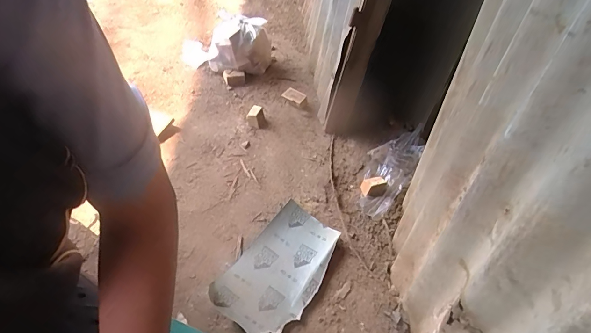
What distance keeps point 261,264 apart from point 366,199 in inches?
10.09

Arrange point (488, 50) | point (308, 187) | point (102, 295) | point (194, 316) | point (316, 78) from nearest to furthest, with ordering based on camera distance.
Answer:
point (102, 295), point (488, 50), point (194, 316), point (308, 187), point (316, 78)

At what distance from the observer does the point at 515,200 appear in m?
0.326

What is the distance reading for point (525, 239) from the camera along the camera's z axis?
292 millimetres

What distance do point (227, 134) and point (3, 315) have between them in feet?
1.662

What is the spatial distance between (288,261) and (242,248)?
0.270ft

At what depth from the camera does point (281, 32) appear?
3.851 feet

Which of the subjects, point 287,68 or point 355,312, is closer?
point 355,312

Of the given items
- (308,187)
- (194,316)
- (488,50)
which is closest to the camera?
(488,50)

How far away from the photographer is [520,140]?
308 mm

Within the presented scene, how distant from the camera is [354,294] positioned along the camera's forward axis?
597mm

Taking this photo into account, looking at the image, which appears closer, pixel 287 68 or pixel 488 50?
pixel 488 50

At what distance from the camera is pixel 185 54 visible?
101.9 cm

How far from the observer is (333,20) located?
2.588 feet

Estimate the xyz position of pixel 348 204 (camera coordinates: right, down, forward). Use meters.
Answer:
(0.107, 0.076, 0.729)

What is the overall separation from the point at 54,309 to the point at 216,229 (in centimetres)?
27.1

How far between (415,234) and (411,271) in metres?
0.068

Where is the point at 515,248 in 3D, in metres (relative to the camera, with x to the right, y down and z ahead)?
(0.184, 0.069, 0.303)

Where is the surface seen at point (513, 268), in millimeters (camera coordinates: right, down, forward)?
(186, 87, 309)

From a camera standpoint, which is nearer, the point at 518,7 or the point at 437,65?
the point at 518,7

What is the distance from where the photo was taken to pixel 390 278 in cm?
62.5

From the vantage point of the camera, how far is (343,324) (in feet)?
1.830

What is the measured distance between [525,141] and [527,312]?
144 millimetres
